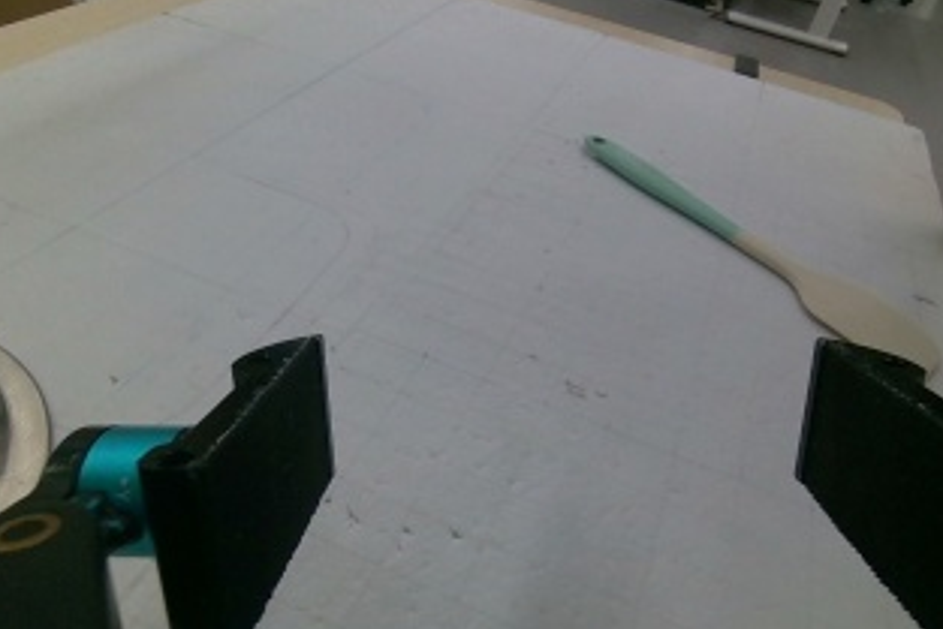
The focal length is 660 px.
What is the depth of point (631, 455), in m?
0.223
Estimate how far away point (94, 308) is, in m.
0.235
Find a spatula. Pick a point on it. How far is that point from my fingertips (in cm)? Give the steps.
Where the fingertips would meet: at (559, 388), depth ≈ 11.4 cm
Spatula: at (842, 305), depth ≈ 30.4 cm
Forward = object depth − fingertip depth = 30.4 − 11.4 = 19.0 cm
Right of the fingertips ≈ 14.8 cm
Down from the fingertips ≈ -2.6 cm
Total distance = √(forward² + right² + down²) = √(19.0² + 14.8² + (-2.6)²) = 24.2 cm
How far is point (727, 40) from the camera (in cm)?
246.9
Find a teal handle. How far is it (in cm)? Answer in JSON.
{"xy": [607, 151], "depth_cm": 36.1}
